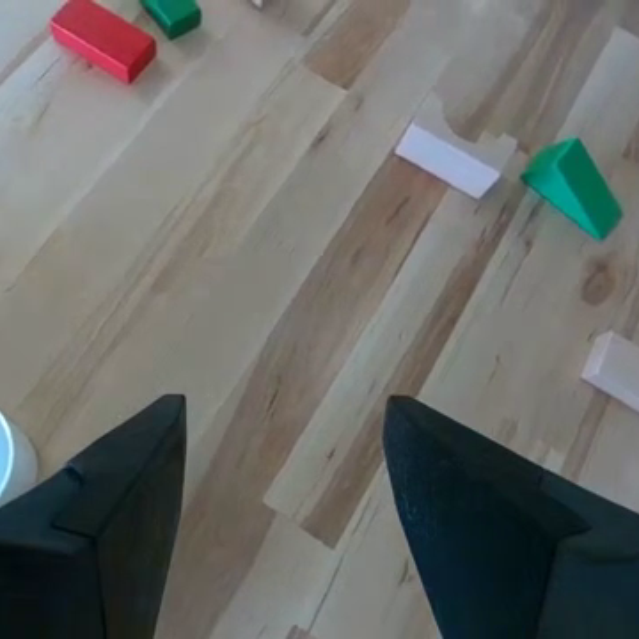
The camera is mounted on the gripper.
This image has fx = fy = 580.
Along the tool axis, the green block at [563, 176] sits beyond the tool tip by 263 millimeters.
Depth aside, aligning with the green block at [563, 176] needs a move of 186 millimeters to the right and 21 millimeters up.
The plain wooden block at [625, 371] lies roughly 296 millimeters from the fingertips.
